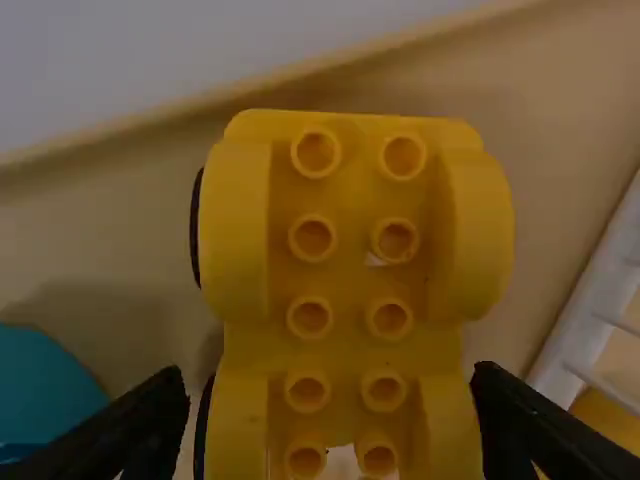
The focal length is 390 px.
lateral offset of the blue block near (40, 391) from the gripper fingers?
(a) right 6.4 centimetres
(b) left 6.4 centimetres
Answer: b
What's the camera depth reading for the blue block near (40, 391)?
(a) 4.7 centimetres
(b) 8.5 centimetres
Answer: b
